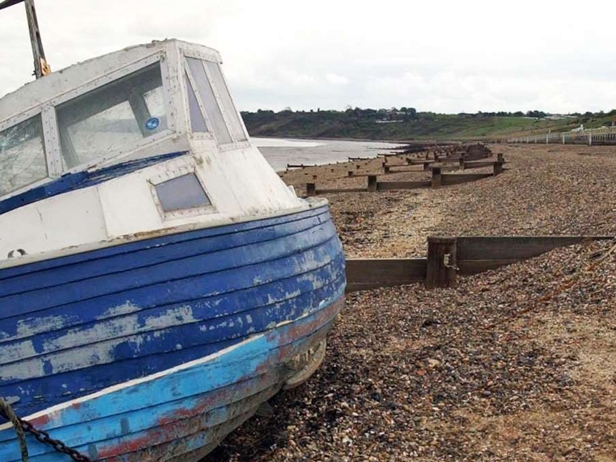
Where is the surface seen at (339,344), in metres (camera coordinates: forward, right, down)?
(9.80, 0.37, 1.33)

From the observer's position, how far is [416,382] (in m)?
8.01

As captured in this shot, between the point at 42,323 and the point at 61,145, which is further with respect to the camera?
the point at 61,145

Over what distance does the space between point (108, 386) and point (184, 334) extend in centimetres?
61

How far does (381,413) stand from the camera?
727cm

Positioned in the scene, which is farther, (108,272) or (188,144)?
(188,144)

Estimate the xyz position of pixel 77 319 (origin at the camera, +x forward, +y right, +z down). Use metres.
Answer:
(5.39, -1.44, 0.56)

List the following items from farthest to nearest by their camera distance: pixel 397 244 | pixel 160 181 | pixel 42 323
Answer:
1. pixel 397 244
2. pixel 160 181
3. pixel 42 323

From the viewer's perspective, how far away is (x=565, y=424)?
6637mm

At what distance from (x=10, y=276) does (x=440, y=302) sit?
23.3ft

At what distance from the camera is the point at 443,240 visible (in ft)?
39.8

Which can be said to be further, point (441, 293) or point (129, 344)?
point (441, 293)

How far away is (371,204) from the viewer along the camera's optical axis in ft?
82.8

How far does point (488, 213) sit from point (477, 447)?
1427 centimetres

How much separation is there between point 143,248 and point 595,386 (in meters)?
4.22

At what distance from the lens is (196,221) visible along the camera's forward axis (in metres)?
6.44

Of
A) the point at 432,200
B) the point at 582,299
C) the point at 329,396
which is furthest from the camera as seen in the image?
the point at 432,200

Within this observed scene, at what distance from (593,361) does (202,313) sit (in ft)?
13.5

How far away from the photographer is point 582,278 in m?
10.8

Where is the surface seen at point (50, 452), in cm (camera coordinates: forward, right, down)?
(535, -161, 139)

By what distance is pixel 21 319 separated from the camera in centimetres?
529

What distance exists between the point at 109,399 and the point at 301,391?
9.39 feet

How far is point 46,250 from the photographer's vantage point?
599cm
